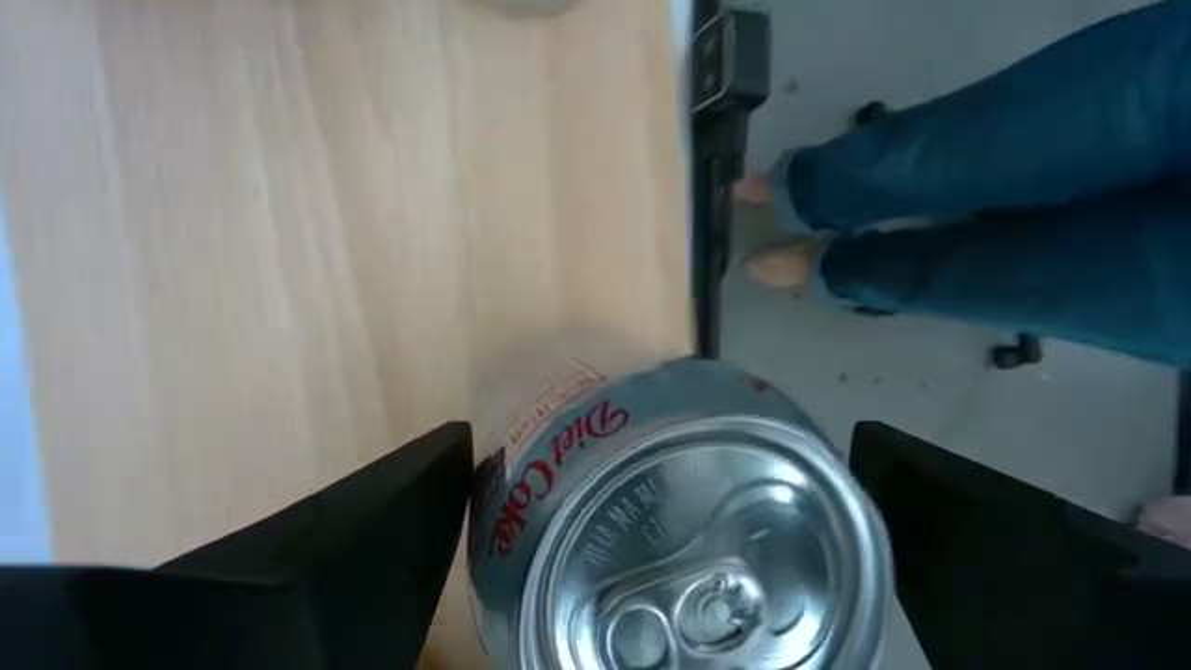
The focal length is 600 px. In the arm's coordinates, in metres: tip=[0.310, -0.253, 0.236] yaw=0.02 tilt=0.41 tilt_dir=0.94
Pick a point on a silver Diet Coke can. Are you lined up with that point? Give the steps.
Silver Diet Coke can: at (670, 542)
Where the gripper would land: (656, 445)
Error right in the picture ≈ -0.007 m (measured parallel to the ground, though from here the point appears right of the landing spot)
Error up in the picture ≈ -0.009 m
Picture right, in the arm's axes = (cos(yaw), sin(yaw)) = (cos(0.02), sin(0.02)) = (1.000, 0.020)
Picture up, in the arm's axes = (-sin(yaw), cos(yaw)) = (-0.020, 1.000)
Move = error right · picture right + error up · picture up = -0.007 · (1.000, 0.020) + (-0.009) · (-0.020, 1.000) = (-0.007, -0.009) m
New position = tip + move = (0.310, -0.253) + (-0.007, -0.009) = (0.303, -0.262) m
Distance to move = √((-0.007)² + (-0.009)²) = 0.011 m
Lined up (within 0.02 m)? 0.011 < 0.02, so yes
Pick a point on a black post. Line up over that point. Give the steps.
Black post: at (717, 187)
Where the gripper would land: (656, 445)
Error right in the picture ≈ 0.118 m
Error up in the picture ≈ 0.103 m
Picture right, in the arm's axes = (cos(yaw), sin(yaw)) = (cos(0.02), sin(0.02)) = (1.000, 0.020)
Picture up, in the arm's axes = (-sin(yaw), cos(yaw)) = (-0.020, 1.000)
Move = error right · picture right + error up · picture up = 0.118 · (1.000, 0.020) + 0.103 · (-0.020, 1.000) = (0.116, 0.105) m
New position = tip + move = (0.310, -0.253) + (0.116, 0.105) = (0.426, -0.148) m
Distance to move = √(0.116² + 0.105²) = 0.156 m
Lined up before moving (within 0.02 m)? 0.156 ≥ 0.02, so no
